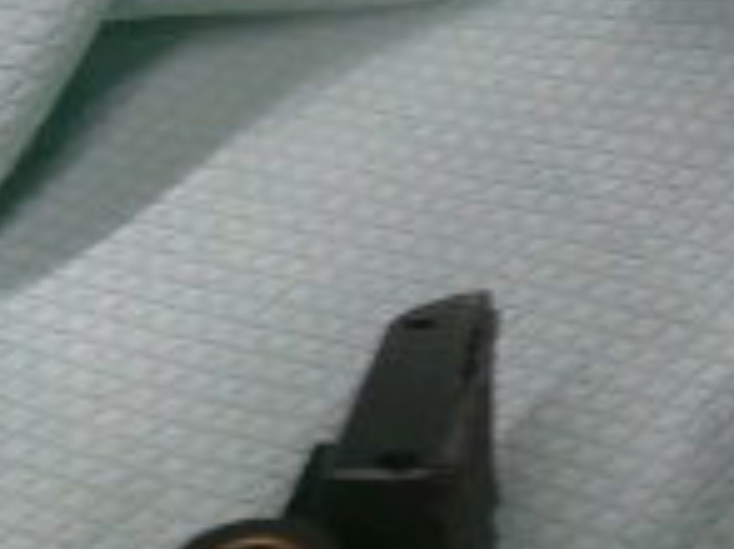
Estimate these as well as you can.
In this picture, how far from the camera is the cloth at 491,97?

13.4cm

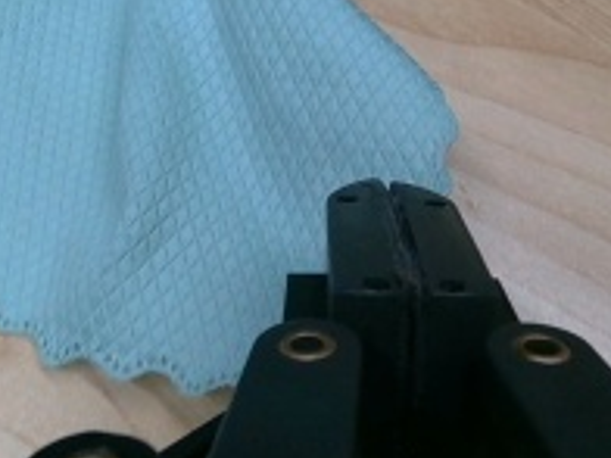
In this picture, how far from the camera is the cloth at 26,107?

14.9cm

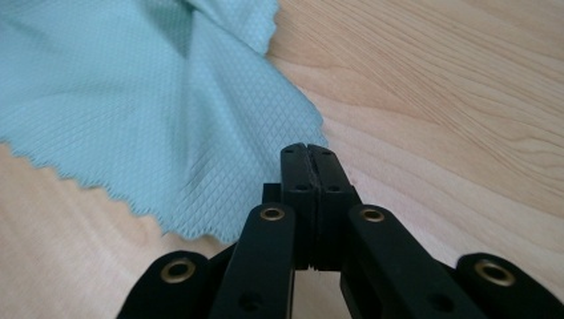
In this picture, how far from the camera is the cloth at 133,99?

14.9cm

